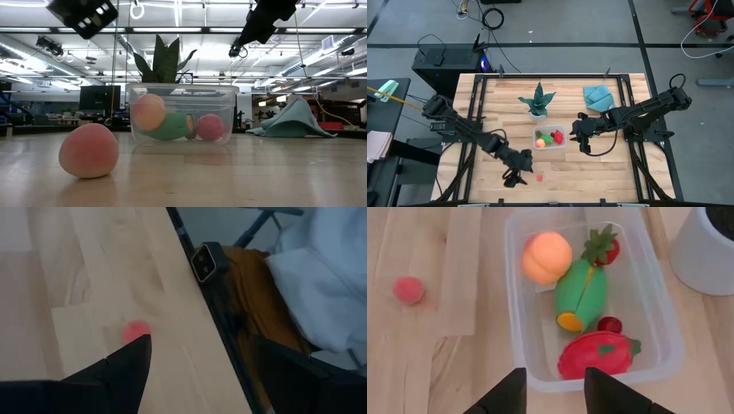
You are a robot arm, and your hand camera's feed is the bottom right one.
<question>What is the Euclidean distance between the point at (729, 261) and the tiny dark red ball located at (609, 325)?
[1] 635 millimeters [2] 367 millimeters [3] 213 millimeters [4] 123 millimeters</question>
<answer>4</answer>
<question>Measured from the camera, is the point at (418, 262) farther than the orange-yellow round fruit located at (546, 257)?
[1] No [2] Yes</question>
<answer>2</answer>
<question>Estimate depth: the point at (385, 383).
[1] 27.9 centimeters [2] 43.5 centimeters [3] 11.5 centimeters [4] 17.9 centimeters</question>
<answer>1</answer>
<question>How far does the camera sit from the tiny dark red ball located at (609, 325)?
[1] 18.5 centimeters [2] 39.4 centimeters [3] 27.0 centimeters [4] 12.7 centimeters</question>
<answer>3</answer>
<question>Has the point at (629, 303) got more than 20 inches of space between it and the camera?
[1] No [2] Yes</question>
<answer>1</answer>
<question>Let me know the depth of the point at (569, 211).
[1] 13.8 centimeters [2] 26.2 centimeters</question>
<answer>2</answer>
